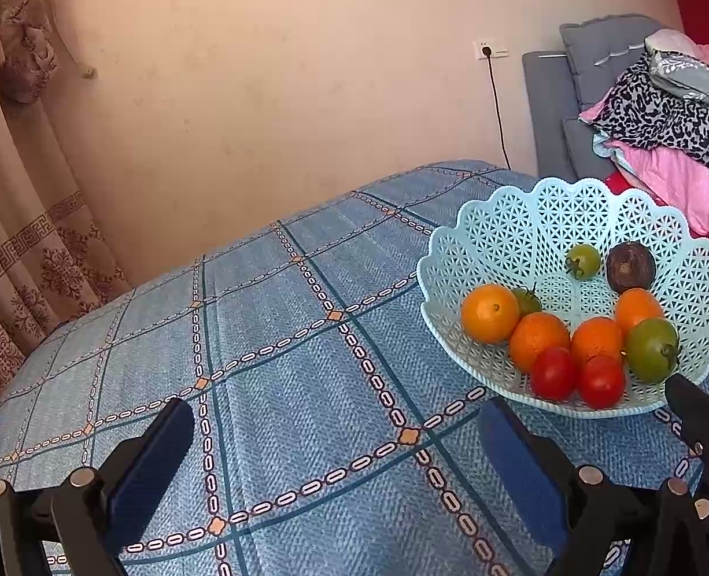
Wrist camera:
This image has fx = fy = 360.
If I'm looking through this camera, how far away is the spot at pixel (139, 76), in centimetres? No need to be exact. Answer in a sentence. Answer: The spot at pixel (139, 76) sits 79 cm from the camera.
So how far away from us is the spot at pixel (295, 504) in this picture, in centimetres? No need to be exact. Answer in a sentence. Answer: The estimated depth of the spot at pixel (295, 504) from the camera is 17 cm.
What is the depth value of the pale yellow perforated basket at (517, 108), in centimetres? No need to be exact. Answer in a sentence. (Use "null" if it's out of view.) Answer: null
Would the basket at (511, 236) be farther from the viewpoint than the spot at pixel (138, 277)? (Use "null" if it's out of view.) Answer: No
